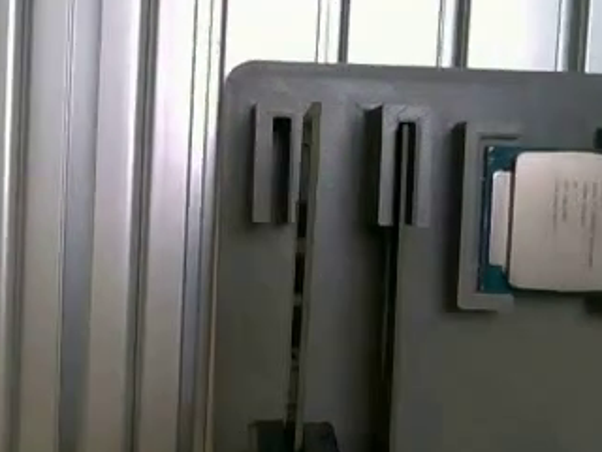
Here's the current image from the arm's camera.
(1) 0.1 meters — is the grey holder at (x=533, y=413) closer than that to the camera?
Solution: No.
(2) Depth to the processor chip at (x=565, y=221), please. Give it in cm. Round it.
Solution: 23 centimeters.
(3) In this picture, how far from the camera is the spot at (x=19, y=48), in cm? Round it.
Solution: 23 centimeters.
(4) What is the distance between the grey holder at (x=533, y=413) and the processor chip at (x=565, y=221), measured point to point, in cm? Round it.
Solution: 6 centimeters.
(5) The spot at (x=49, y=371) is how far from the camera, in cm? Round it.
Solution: 23 centimeters.
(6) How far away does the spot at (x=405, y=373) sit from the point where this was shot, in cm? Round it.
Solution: 24 centimeters.
